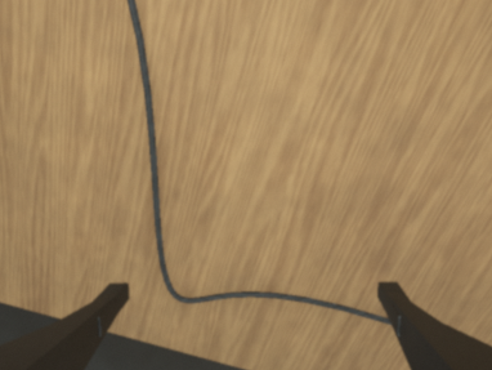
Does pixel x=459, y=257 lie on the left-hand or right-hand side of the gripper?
right
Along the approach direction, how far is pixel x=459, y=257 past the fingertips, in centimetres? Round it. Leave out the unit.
25
